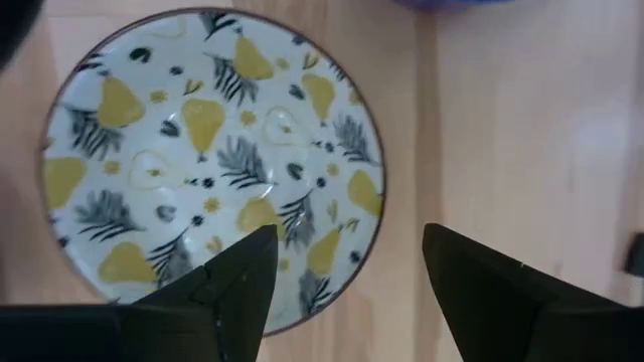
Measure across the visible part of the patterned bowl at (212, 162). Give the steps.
True size ≈ 12.2 cm
Edge pixels: (46, 128), (384, 202)
Apparent size = √((384 − 46)² + (202 − 128)²) = 346 px
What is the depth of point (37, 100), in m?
0.159
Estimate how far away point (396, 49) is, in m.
0.165
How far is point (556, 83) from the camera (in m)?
0.173
